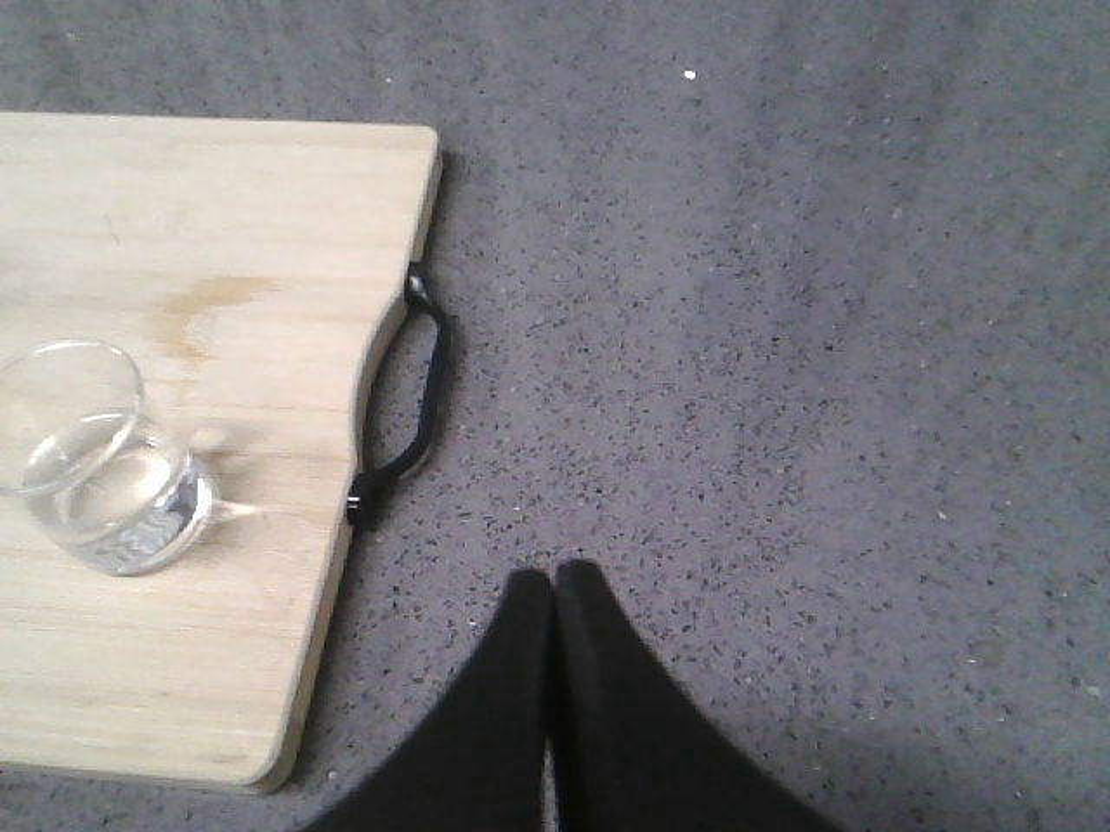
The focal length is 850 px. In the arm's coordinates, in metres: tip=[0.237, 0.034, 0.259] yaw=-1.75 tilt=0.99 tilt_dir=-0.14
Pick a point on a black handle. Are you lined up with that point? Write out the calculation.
Black handle: pixel (372, 484)
Spot straight below the gripper: (602, 826)
Gap right in the picture ≈ -0.070 m
Gap up in the picture ≈ 0.102 m
Picture right, in the arm's axes = (cos(yaw), sin(yaw)) = (cos(-1.75), sin(-1.75)) = (-0.178, -0.984)
Picture up, in the arm's axes = (-sin(yaw), cos(yaw)) = (0.984, -0.178)
Move = gap right × picture right + gap up × picture up = -0.070 × (-0.178, -0.984) + 0.102 × (0.984, -0.178) = (0.113, 0.051) m
New position = tip + move = (0.237, 0.034) + (0.113, 0.051) = (0.350, 0.085) m
Length of the move = √(0.113² + 0.051²) = 0.124 m
Lined up (within 0.02 m)? 0.124 ≥ 0.02, so no
